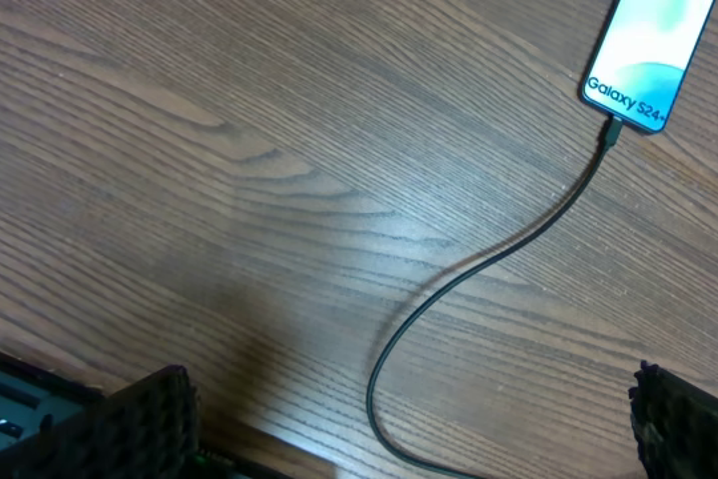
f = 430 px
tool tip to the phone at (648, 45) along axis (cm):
30
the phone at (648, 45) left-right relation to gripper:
right
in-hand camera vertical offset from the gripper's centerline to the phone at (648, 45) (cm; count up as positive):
6
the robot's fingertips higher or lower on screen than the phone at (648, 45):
lower
